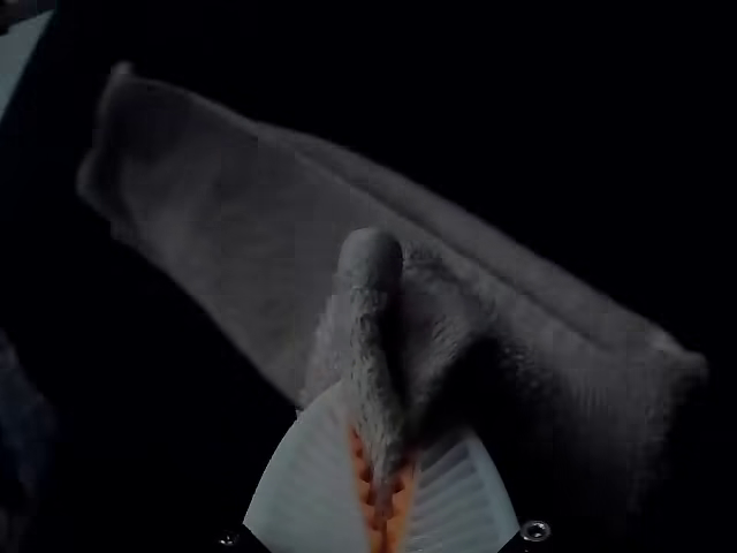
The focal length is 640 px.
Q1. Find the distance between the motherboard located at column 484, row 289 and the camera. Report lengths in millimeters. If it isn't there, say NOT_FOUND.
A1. NOT_FOUND

Q2. Where along the depth axis is the point at column 510, row 330, counting from the camera? Report lengths in millimeters.
A2. ~208 millimetres

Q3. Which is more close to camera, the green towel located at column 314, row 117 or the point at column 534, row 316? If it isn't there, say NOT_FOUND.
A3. NOT_FOUND

Q4. How far away does the towel located at column 219, row 184 sit from the point where this was shot? Report lengths in millimeters. If it isn't there, say NOT_FOUND.
A4. ~303 millimetres

